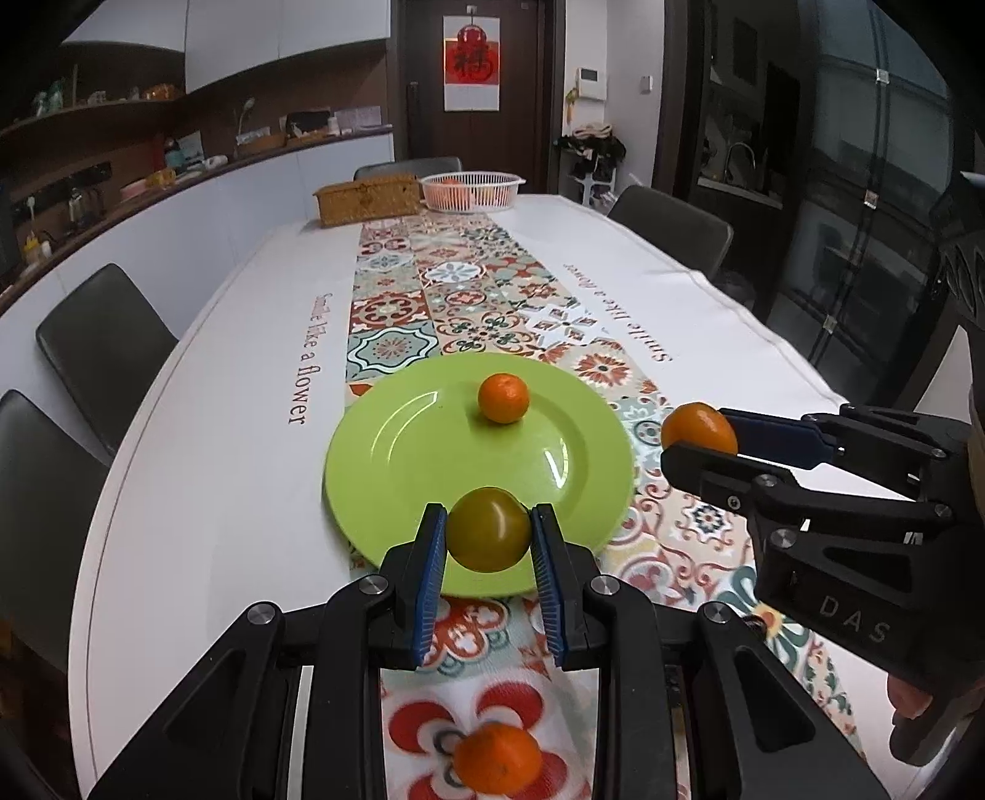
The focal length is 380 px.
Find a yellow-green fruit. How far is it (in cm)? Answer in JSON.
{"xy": [487, 532], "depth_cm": 10.9}
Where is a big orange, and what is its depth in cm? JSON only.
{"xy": [695, 423], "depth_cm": 13.3}
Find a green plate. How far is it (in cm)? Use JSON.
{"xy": [415, 442], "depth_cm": 28.6}
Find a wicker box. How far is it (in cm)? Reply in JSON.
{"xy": [394, 196], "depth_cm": 78.3}
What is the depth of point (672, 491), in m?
0.259
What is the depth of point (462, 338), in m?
0.404
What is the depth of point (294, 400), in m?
0.333
